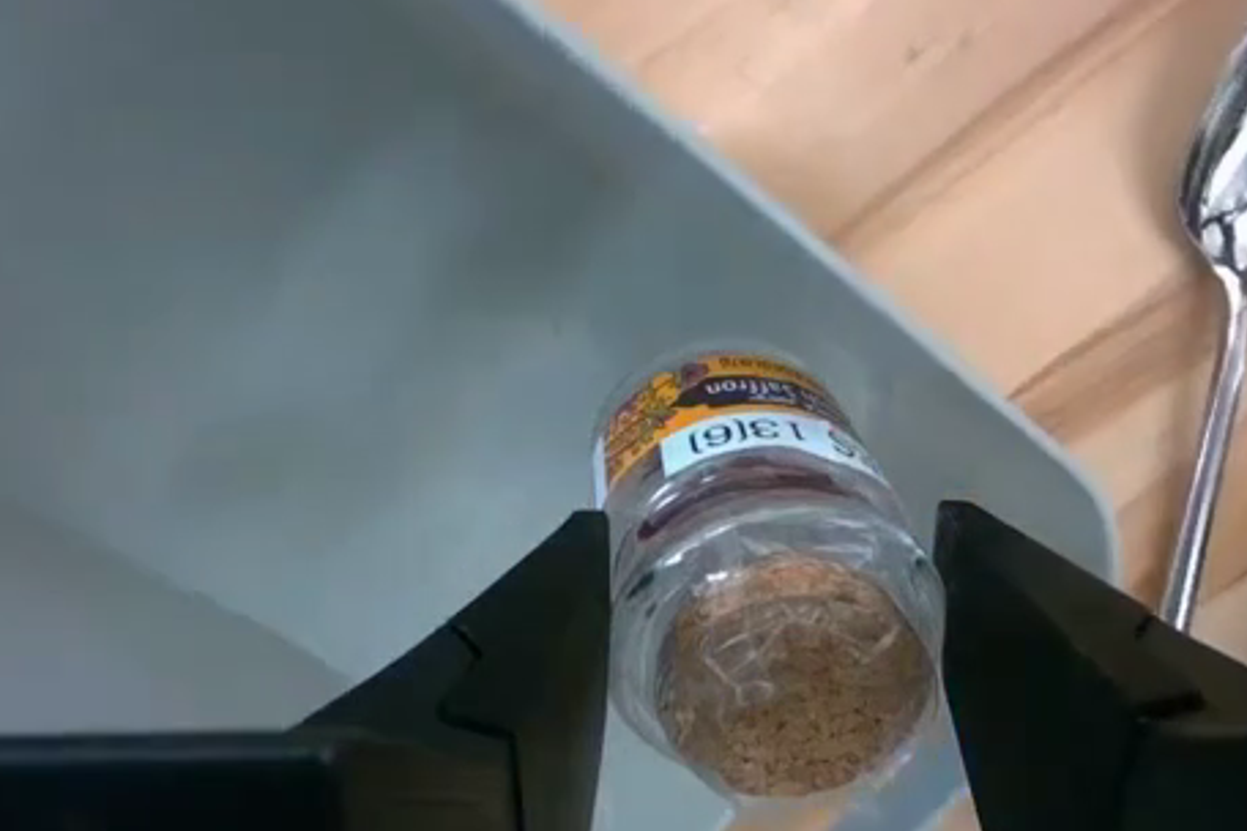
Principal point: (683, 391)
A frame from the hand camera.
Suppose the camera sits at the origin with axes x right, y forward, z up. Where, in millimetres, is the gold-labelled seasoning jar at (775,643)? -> (9, 88, -25)
